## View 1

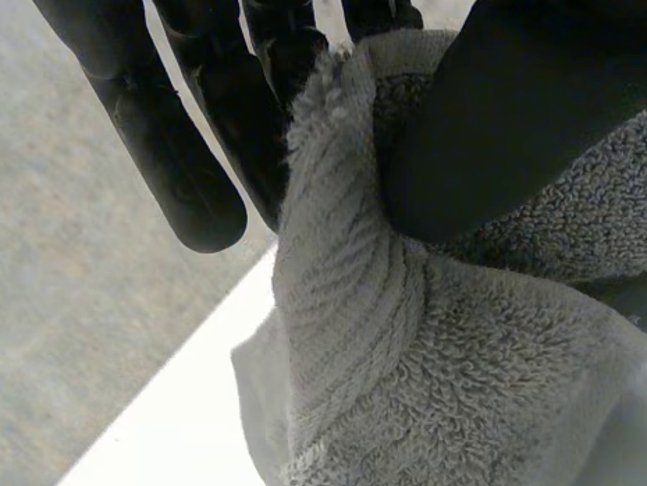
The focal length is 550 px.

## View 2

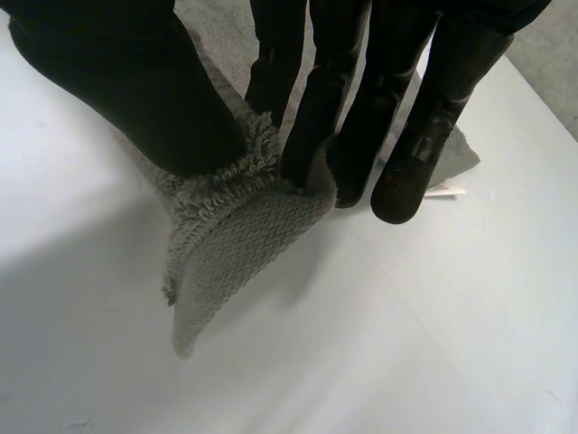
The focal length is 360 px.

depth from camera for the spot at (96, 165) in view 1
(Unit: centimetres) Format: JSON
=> {"value_cm": 58.6}
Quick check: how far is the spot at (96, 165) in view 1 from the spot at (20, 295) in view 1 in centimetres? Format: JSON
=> {"value_cm": 15.5}
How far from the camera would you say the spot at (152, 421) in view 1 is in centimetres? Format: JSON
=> {"value_cm": 51.5}
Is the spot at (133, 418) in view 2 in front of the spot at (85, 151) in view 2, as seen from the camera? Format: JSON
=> {"value": true}
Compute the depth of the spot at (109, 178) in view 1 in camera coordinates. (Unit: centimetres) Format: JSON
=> {"value_cm": 59.1}
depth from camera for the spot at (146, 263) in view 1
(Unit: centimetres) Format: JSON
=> {"value_cm": 61.1}
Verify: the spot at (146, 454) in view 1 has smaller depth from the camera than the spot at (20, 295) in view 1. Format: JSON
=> {"value": true}
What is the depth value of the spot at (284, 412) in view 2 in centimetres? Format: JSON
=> {"value_cm": 16.4}
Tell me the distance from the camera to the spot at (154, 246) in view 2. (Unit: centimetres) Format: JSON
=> {"value_cm": 16.8}
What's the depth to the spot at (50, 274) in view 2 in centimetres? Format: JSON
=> {"value_cm": 14.5}
